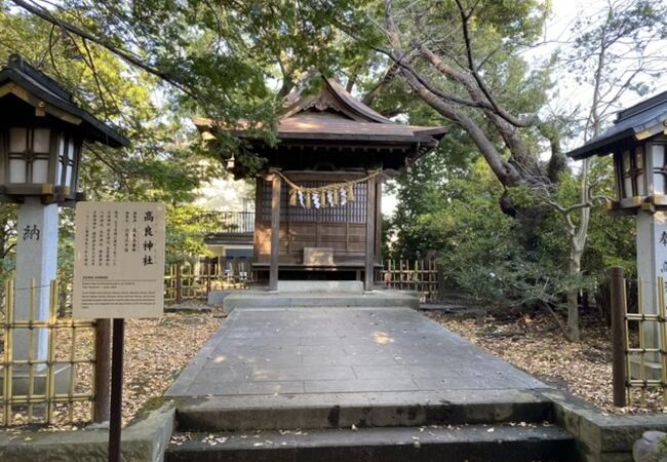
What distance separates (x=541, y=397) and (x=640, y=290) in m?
1.36

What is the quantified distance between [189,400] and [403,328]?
4450 mm

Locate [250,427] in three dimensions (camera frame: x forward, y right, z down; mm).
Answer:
(3678, -715, 1700)

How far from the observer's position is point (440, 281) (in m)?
11.8

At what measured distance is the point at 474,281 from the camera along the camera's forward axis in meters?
8.09

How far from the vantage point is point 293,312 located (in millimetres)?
9016

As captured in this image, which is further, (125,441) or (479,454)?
(479,454)

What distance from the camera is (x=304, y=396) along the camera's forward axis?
400 cm

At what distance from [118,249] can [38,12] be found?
350 centimetres

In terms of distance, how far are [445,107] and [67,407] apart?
1033 cm

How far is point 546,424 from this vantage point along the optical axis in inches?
151

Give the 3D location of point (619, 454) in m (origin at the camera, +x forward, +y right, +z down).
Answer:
(3.23, 2.17, 1.70)

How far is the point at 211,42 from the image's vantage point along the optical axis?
21.2 ft

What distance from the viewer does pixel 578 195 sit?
290 inches

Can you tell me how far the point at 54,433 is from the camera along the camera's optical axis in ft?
9.91

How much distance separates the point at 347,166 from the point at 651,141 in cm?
746

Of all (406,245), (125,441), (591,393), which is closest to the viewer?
(125,441)

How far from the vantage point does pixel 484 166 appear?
1313 centimetres

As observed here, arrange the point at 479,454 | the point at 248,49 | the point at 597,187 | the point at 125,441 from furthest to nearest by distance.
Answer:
the point at 597,187 → the point at 248,49 → the point at 479,454 → the point at 125,441

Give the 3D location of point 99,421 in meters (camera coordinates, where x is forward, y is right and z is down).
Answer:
(3.24, -1.79, 1.45)

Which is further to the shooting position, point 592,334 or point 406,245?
point 406,245

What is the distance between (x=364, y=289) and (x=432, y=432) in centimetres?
707

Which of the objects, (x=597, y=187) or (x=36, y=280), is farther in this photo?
(x=597, y=187)
